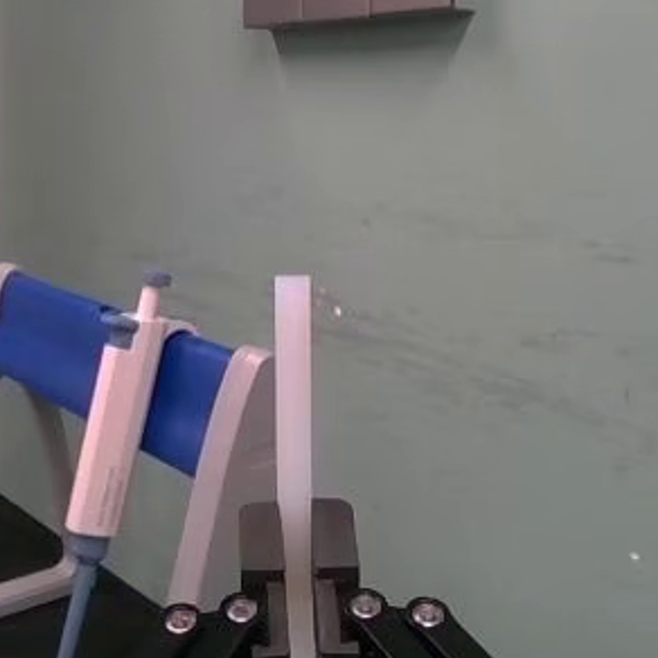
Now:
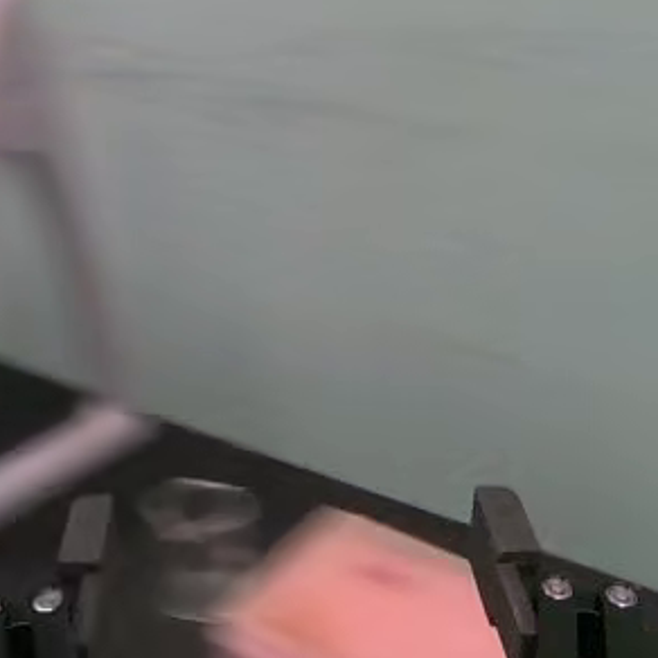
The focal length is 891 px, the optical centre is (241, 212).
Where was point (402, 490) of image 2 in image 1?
out of view
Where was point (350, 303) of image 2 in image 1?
[564, 610]
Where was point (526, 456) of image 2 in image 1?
out of view
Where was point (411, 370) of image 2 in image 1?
out of view
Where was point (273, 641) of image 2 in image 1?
out of view
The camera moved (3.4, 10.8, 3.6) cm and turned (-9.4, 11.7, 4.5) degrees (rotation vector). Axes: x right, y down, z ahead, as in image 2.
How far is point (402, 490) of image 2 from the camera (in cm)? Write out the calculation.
In image 1: out of view, so can't triangulate
Estimated depth ≈ 79.7 cm
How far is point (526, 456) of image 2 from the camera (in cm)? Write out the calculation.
In image 1: out of view, so can't triangulate
Estimated depth ≈ 71.6 cm
